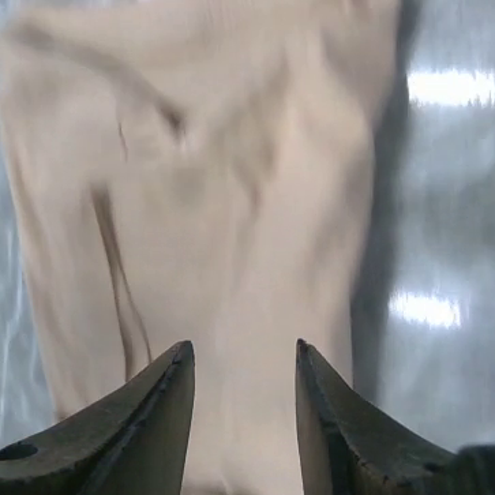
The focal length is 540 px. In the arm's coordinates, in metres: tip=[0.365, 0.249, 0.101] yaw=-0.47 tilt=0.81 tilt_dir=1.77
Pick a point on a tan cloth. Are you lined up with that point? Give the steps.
Tan cloth: pixel (188, 128)
Going straight down, the gripper lands at: (370, 286)
Gap right in the picture ≈ -0.093 m
Gap up in the picture ≈ 0.063 m
Picture right, in the arm's axes = (cos(yaw), sin(yaw)) = (cos(-0.47), sin(-0.47)) = (0.892, -0.453)
Picture up, in the arm's axes = (-sin(yaw), cos(yaw)) = (0.453, 0.892)
Move = gap right · picture right + gap up · picture up = -0.093 · (0.892, -0.453) + 0.063 · (0.453, 0.892) = (-0.054, 0.098) m
New position = tip + move = (0.365, 0.249) + (-0.054, 0.098) = (0.311, 0.347) m
Distance to move = √((-0.054)² + 0.098²) = 0.112 m
Lined up (within 0.02 m)? 0.112 ≥ 0.02, so no
